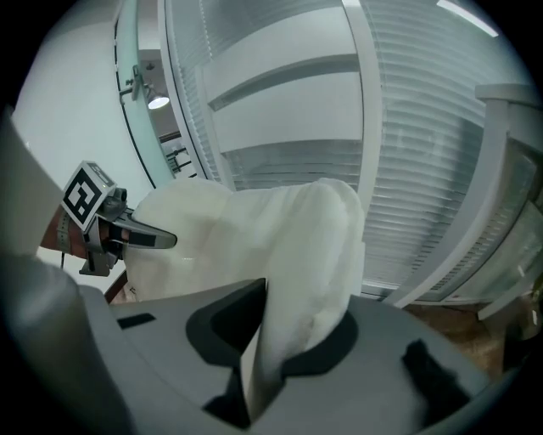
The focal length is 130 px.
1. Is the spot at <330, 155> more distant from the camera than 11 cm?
yes
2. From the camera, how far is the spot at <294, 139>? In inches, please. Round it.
8 in
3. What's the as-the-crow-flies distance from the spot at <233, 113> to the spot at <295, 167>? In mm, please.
189 mm
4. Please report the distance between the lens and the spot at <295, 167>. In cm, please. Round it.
30 cm
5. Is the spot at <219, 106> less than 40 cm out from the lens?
yes
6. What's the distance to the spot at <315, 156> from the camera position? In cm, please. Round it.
27 cm
